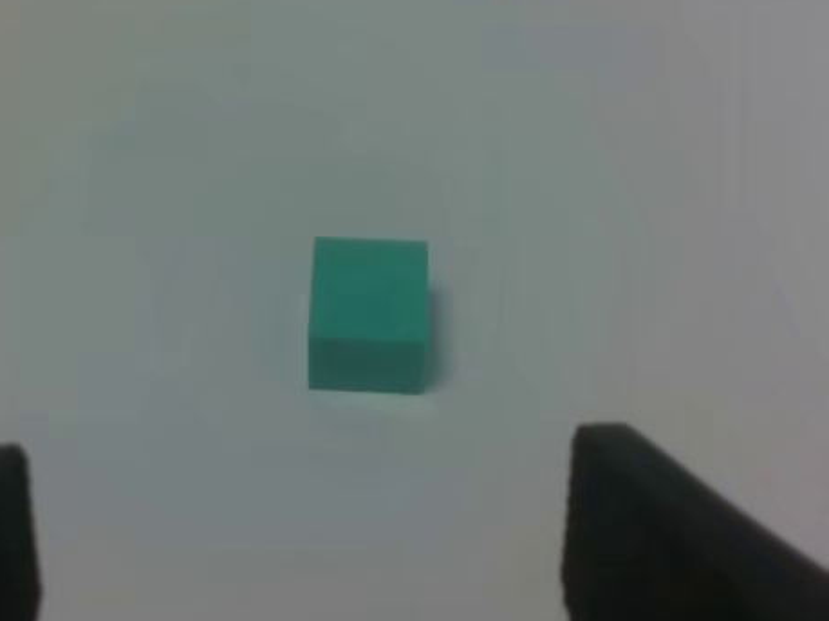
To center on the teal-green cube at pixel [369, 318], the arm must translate right.
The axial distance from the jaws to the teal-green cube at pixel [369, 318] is 0.225 m.
